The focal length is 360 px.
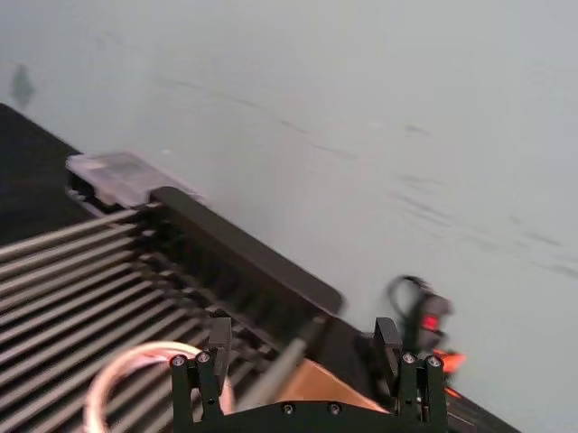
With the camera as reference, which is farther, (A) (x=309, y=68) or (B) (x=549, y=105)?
(A) (x=309, y=68)

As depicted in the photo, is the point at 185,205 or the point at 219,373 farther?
the point at 185,205

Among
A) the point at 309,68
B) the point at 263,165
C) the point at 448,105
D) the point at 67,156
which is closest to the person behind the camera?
the point at 448,105

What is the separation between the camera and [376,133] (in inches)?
12.82

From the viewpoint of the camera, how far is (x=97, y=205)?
426 millimetres

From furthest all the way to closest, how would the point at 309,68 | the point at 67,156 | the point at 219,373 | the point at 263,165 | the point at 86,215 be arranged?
the point at 67,156 > the point at 86,215 > the point at 263,165 > the point at 309,68 > the point at 219,373

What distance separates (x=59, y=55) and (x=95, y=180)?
0.892 ft

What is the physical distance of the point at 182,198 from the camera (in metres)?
0.354

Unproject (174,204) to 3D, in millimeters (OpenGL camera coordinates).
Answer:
(-113, 17, -343)

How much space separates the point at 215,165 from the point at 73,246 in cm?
19.1

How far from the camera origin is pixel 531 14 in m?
0.249

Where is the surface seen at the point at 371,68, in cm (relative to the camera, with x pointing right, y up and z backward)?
(7.1, 13.6, -31.3)

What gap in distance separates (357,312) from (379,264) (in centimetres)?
6.7

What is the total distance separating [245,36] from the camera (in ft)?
1.216

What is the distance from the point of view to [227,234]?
323mm

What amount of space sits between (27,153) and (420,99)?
21.48 inches

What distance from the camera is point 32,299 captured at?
0.286 meters

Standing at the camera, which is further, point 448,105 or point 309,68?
point 309,68

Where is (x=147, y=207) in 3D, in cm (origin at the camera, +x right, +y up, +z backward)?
(-13.9, 1.4, -34.3)

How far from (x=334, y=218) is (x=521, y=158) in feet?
0.565

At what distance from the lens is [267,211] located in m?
0.415

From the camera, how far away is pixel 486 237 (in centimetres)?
30.0

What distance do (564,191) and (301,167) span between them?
22.7 cm
